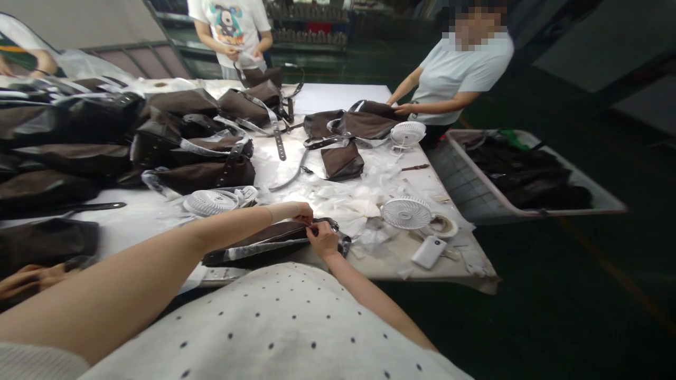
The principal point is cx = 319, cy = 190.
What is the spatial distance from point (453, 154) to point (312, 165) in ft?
3.776

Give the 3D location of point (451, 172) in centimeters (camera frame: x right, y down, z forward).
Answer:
(102.7, -18.6, 132.4)

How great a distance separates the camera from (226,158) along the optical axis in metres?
0.675

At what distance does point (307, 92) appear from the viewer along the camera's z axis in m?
1.398

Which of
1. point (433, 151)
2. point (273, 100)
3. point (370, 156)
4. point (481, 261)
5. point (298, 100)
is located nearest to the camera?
point (481, 261)

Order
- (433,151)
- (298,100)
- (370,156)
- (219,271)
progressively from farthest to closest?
(433,151) → (298,100) → (370,156) → (219,271)

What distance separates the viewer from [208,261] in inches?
16.85

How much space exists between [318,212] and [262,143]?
2.193ft

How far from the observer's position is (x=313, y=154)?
955 millimetres

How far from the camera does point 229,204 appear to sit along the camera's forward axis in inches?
25.46

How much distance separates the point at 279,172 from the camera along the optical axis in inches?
34.59

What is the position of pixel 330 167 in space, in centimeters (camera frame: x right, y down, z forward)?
(5.2, -14.6, 81.5)

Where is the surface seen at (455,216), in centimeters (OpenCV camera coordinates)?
(58.5, 14.9, 73.3)

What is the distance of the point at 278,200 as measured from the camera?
0.752 meters

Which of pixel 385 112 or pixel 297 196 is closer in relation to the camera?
pixel 297 196

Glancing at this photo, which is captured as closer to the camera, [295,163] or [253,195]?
[253,195]

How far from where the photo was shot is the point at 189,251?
212 millimetres

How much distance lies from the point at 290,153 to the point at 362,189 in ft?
1.609

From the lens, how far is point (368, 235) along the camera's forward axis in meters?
0.680

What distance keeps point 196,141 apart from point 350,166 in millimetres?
677

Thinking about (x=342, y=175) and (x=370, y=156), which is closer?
(x=342, y=175)

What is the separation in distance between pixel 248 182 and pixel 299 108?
2.948ft

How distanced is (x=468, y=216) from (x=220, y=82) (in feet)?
7.536
